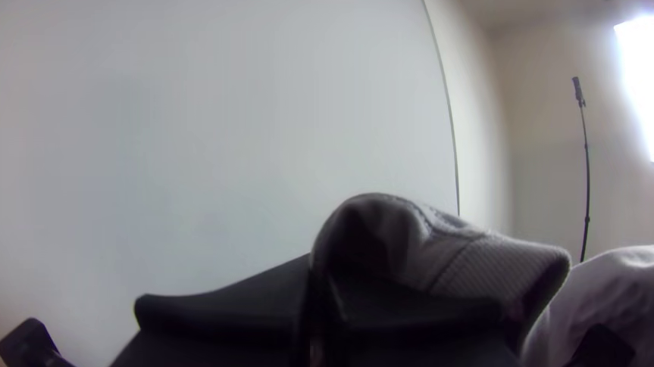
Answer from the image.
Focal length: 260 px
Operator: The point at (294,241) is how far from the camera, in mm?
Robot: The depth is 491 millimeters.
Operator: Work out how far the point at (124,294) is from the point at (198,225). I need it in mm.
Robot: I get 179 millimeters.
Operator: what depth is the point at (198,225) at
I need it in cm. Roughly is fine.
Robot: Depth: 38 centimeters.
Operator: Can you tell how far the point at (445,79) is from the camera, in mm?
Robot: Depth: 923 millimeters.
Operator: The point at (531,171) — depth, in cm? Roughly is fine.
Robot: The depth is 135 centimeters.
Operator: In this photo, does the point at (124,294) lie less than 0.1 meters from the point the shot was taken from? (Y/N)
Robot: N
